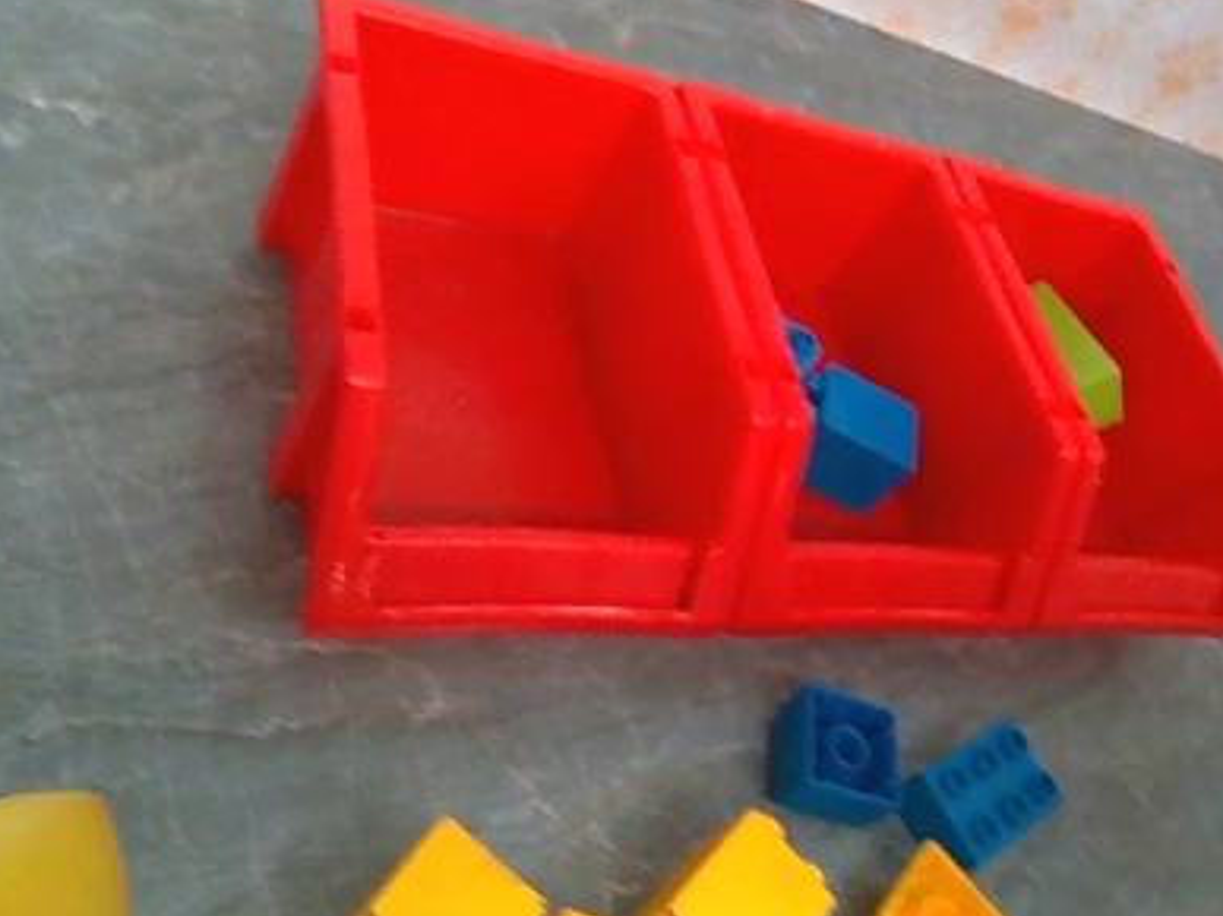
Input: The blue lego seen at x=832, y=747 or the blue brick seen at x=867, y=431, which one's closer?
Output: The blue lego.
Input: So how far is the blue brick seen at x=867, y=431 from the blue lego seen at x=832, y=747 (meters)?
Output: 0.116 m.
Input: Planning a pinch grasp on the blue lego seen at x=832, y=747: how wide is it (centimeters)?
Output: 3.9 cm.
